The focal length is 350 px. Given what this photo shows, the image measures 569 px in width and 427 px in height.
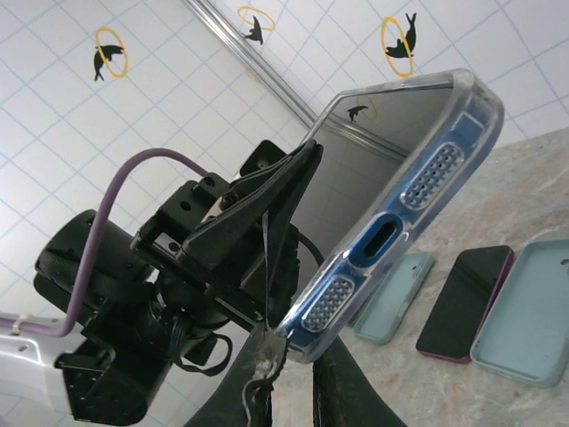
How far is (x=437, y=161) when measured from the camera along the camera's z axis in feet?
0.213

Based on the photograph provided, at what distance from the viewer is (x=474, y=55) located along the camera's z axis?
513 millimetres

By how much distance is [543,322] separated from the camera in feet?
0.983

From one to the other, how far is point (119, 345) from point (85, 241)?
8.0 cm

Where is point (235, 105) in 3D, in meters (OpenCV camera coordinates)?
(-0.128, -0.263, 0.844)

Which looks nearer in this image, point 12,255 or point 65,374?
point 65,374

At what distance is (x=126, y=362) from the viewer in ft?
0.819

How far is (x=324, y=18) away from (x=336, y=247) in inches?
26.80

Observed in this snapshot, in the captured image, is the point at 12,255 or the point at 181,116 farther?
the point at 181,116

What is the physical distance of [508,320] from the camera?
0.328 metres

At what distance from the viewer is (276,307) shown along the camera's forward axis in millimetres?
178

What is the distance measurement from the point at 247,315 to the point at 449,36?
0.530 m

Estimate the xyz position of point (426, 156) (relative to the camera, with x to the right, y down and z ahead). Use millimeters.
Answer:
(26, -11, 65)

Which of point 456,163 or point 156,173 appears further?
point 156,173

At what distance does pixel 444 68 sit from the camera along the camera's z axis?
560 mm

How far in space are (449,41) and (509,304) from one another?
39.6 centimetres

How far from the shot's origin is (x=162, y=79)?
789 millimetres
